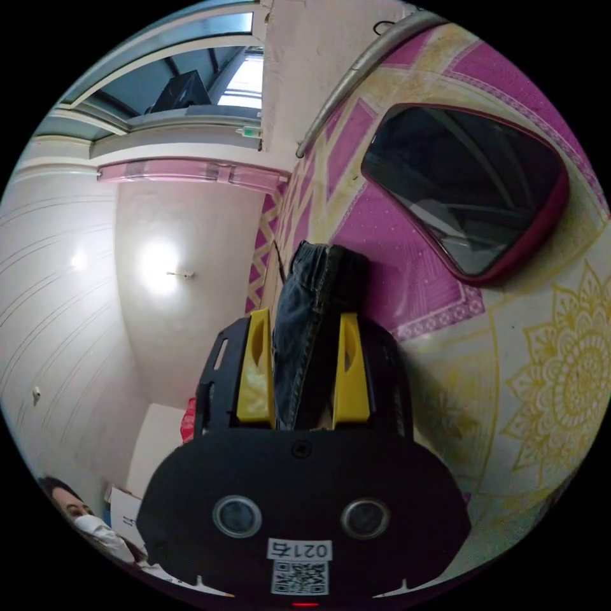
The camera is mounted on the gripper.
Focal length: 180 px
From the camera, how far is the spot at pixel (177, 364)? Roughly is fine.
Roughly 241 centimeters.
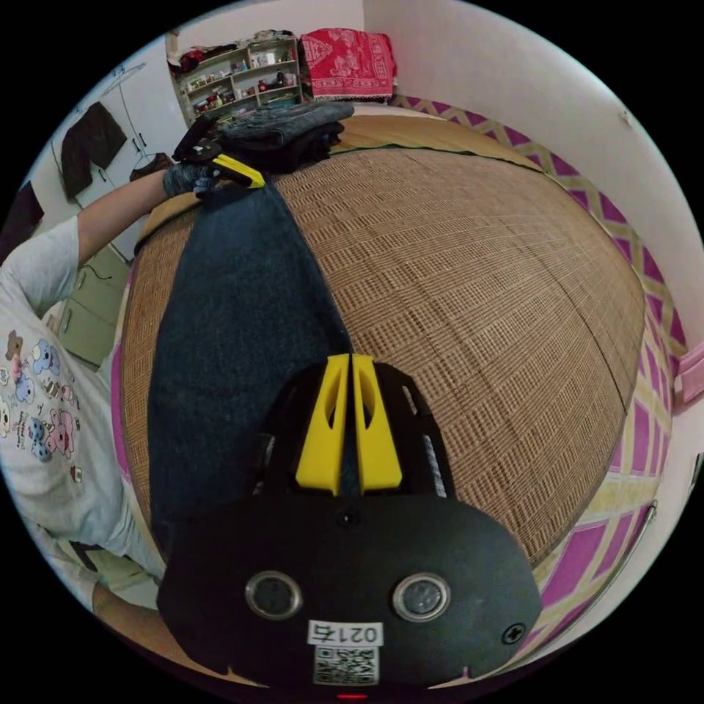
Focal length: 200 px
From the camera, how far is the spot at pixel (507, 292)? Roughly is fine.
Roughly 17 centimeters.
